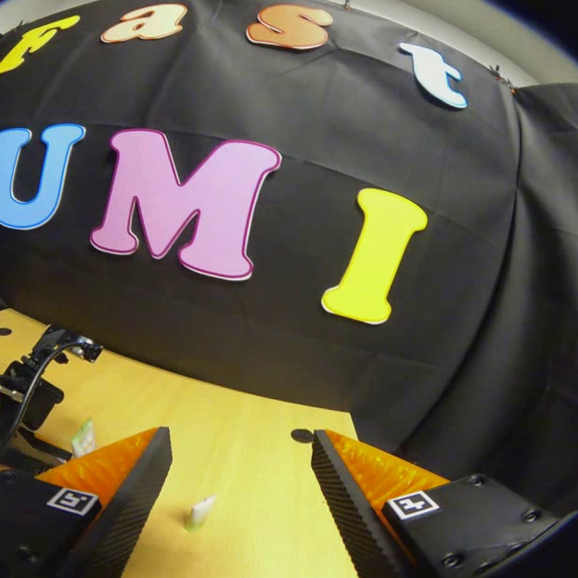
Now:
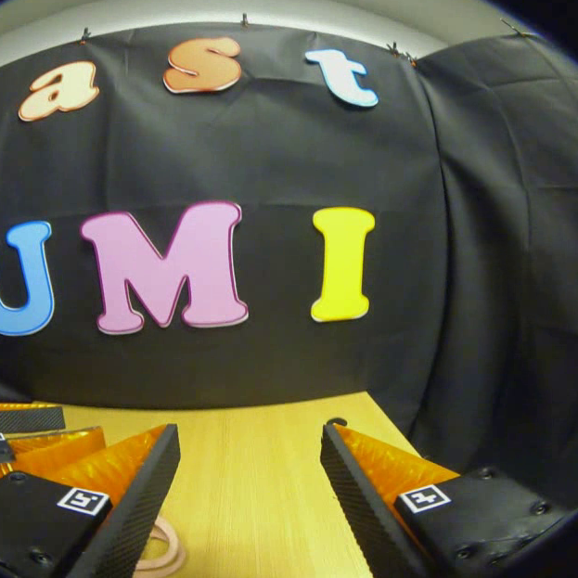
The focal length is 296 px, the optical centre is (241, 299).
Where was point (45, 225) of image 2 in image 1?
[81, 129]
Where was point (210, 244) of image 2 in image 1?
[235, 184]
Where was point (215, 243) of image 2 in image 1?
[242, 185]
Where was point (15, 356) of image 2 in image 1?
[5, 252]
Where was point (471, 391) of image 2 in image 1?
[459, 451]
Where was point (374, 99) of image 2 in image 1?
[462, 103]
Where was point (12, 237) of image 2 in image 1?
[47, 135]
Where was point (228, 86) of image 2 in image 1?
[309, 48]
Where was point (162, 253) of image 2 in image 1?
[182, 179]
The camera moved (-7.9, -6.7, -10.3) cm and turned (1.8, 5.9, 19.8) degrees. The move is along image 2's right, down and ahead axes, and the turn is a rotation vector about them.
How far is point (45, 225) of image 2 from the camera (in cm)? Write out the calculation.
Same point in image 1: (81, 129)
Lens distortion: too large to triangulate
Depth by eye: about 59.1 cm
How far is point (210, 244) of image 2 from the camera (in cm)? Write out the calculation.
Same point in image 1: (235, 184)
Lens distortion: too large to triangulate
Depth by eye: about 65.2 cm
